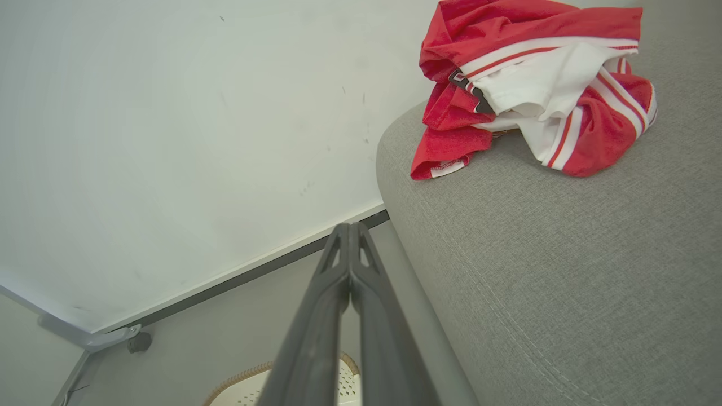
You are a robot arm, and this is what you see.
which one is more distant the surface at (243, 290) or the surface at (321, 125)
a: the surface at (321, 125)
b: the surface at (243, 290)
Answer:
b
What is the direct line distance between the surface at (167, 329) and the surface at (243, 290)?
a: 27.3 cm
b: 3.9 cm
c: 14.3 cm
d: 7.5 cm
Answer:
a
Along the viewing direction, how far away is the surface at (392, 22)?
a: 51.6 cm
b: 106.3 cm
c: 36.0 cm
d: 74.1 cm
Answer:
a
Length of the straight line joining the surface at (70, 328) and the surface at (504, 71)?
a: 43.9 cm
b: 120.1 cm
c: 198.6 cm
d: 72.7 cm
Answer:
b
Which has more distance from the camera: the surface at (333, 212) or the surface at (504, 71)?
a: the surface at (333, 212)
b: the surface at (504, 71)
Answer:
a
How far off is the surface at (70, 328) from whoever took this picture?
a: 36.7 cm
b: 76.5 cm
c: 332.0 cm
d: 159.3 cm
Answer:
b
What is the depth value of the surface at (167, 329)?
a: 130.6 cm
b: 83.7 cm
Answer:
b
